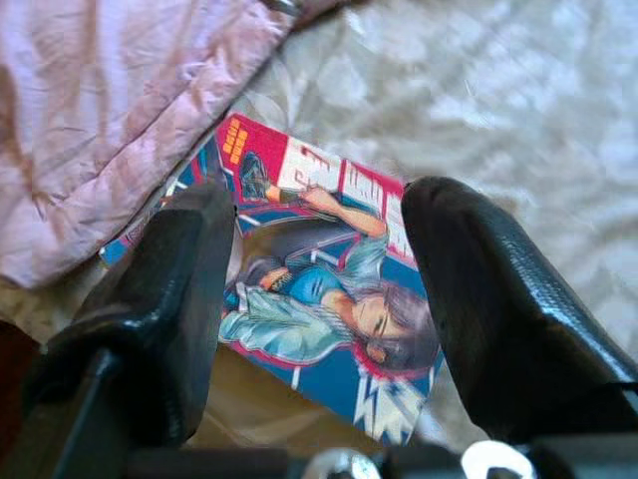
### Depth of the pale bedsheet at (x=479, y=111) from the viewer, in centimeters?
About 30.1 centimeters.

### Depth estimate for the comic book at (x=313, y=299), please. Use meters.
It's about 0.228 meters away.

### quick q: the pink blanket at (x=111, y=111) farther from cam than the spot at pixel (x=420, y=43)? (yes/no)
No.

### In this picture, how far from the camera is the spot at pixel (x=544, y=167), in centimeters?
27.4 centimeters or so.

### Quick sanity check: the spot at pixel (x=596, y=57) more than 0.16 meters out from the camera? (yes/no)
Yes.

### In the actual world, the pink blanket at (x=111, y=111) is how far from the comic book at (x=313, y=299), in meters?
~0.204 meters

